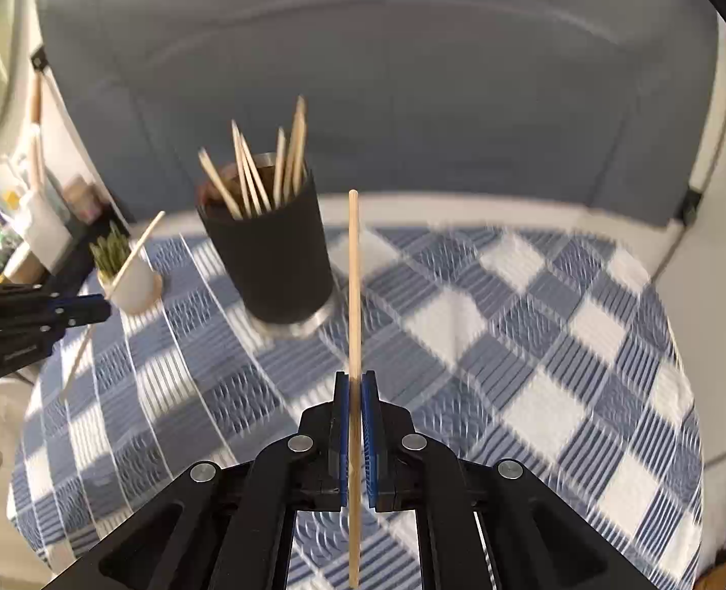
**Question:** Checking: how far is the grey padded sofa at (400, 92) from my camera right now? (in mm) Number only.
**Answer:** 346

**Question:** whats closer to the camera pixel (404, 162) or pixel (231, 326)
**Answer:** pixel (231, 326)

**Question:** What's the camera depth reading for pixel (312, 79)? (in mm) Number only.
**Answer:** 335

